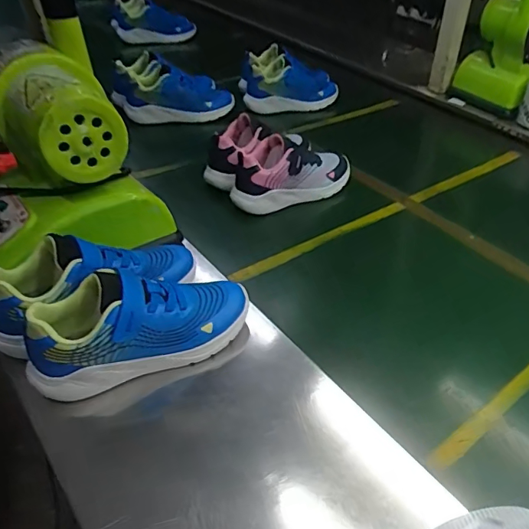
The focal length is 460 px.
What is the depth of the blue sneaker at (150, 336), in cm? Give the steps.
Edge pixels: (25, 366), (247, 294)
Physical span across the view ≈ 24.5 cm
Apparent span = √((247 - 25)² + (366 - 294)²) = 233 px
Depth = focal length × physical span / apparent span = 460 × 24.5 / 233 = 48.4 cm
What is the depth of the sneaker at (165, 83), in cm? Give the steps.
Edge pixels: (114, 62), (229, 112)
Physical span across the view ≈ 27.3 cm
Apparent span = √((229 - 114)² + (112 - 62)²) = 125 px
Depth = focal length × physical span / apparent span = 460 × 27.3 / 125 = 100.5 cm
